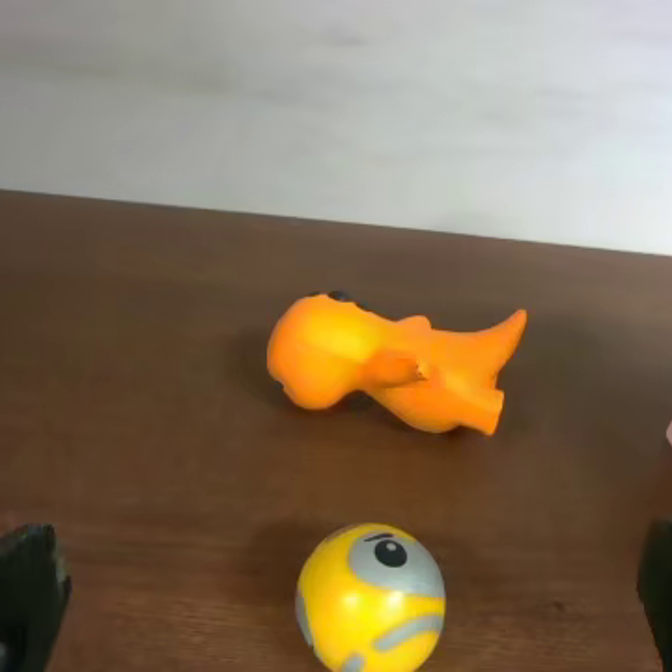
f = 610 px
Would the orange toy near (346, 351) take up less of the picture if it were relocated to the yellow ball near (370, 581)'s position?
no
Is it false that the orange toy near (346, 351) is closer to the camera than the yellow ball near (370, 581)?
yes
